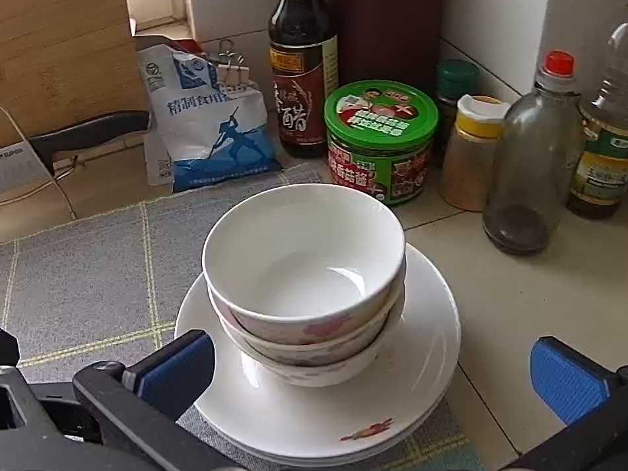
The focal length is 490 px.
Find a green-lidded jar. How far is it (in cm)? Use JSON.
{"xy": [382, 141], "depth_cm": 40.2}
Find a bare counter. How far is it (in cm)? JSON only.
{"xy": [576, 300], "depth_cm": 37.5}
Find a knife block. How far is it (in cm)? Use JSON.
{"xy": [385, 2], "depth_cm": 43.7}
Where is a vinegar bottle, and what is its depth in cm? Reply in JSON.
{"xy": [302, 36], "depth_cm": 42.4}
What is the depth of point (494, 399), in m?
0.310
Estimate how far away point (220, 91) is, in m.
0.468
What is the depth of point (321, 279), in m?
0.286
